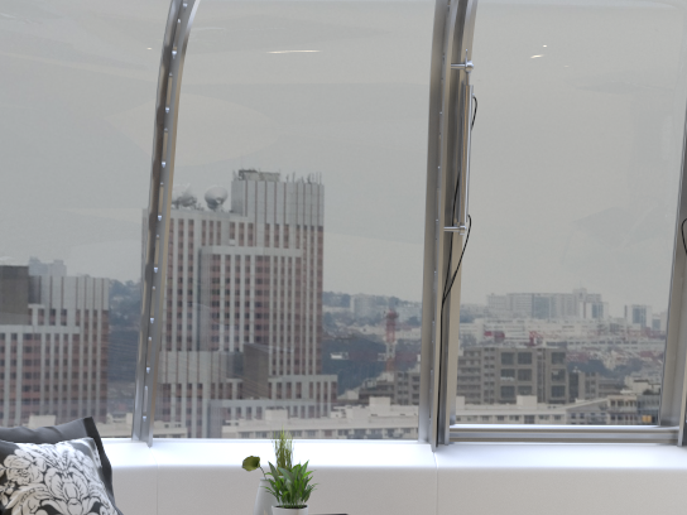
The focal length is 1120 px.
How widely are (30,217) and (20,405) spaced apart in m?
1.06

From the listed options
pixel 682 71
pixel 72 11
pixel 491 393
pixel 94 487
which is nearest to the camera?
pixel 94 487

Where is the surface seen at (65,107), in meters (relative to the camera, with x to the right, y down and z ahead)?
(-1.46, -0.78, 6.00)

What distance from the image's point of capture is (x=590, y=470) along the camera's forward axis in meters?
6.17

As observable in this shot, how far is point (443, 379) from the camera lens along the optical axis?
6571 mm

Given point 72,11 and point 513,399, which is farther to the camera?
point 513,399

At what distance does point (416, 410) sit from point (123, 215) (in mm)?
2050

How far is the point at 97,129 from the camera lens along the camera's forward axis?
241 inches

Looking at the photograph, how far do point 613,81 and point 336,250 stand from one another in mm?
1821

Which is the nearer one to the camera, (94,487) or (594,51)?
(94,487)

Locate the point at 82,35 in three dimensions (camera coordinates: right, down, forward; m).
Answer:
(-1.35, -1.14, 5.92)

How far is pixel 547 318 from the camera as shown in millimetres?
6545

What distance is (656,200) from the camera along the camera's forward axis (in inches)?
252

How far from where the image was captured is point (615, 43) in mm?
6144

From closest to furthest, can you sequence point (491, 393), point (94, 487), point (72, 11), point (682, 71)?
1. point (94, 487)
2. point (72, 11)
3. point (682, 71)
4. point (491, 393)

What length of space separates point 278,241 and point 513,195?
137 cm

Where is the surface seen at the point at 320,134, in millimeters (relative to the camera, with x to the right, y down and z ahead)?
(-129, -687, 6324)

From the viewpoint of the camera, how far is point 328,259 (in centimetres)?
647

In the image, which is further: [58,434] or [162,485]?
[162,485]

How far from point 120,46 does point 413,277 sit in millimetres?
2058

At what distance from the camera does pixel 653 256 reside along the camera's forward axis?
6475 mm

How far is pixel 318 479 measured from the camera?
20.2 feet

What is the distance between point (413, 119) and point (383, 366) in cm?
146
